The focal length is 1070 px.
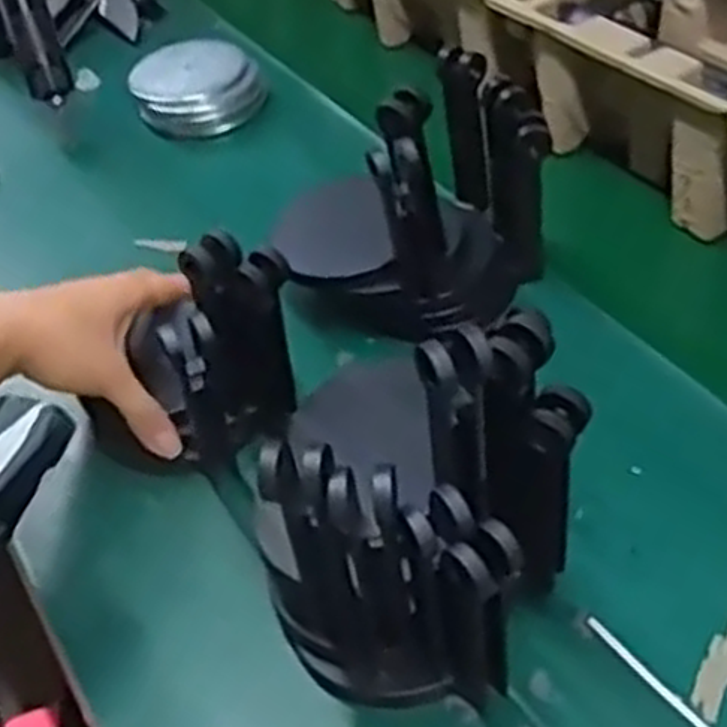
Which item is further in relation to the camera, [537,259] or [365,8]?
[365,8]

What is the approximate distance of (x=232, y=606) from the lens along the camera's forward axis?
520 mm

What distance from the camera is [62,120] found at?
88.1 cm

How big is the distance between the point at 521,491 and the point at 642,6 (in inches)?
17.72

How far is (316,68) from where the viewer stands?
40.70 inches

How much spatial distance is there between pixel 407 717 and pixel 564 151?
45.7 cm

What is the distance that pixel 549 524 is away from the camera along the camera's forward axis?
17.88 inches

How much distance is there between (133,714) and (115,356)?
0.552ft

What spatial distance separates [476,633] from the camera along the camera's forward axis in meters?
0.423

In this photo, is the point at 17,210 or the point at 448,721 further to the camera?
the point at 17,210

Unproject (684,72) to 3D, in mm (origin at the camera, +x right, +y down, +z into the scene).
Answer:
(198, -179, 641)

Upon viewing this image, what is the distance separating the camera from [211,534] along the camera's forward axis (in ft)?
1.803

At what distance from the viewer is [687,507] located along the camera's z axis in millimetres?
527

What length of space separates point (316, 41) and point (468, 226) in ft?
1.574

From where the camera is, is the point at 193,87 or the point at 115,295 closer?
the point at 115,295

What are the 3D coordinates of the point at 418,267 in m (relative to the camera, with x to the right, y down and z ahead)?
(0.031, -0.055, 0.603)

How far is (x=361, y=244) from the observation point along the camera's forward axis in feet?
2.050

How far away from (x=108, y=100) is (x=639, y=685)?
2.179 ft

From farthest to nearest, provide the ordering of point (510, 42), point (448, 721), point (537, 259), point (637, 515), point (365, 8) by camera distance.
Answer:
point (365, 8)
point (510, 42)
point (537, 259)
point (637, 515)
point (448, 721)

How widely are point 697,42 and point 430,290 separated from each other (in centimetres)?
28.5

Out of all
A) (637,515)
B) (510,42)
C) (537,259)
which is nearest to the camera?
(637,515)

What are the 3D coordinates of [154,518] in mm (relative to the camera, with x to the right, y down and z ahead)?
(-107, 79, 562)

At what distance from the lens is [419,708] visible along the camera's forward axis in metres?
0.471
